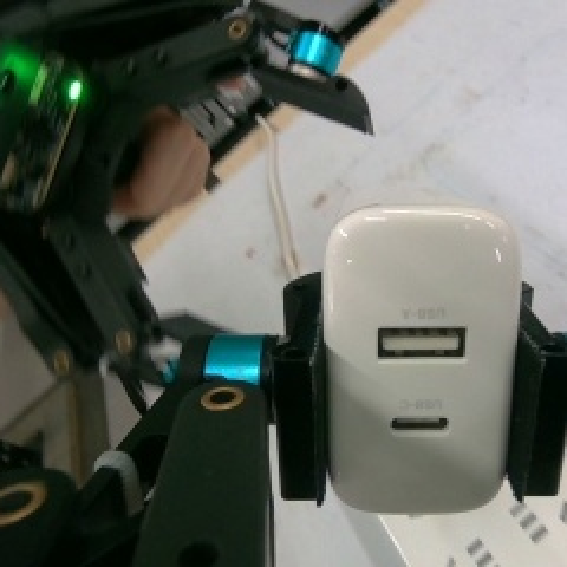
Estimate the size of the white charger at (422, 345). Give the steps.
Actual span: about 5.2 cm
Edge pixels: (422, 206), (422, 511)
Span in the image = 511 - 206 = 305 px
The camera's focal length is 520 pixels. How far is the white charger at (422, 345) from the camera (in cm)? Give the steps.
Distance from the camera = focal length * actual span / span in the image = 520 * 5.2 / 305 = 8.9 cm
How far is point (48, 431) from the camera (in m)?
1.51
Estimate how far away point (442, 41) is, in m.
0.50
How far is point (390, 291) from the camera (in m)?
0.08
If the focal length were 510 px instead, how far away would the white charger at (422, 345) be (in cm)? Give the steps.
Distance from the camera = focal length * actual span / span in the image = 510 * 5.2 / 305 = 8.7 cm
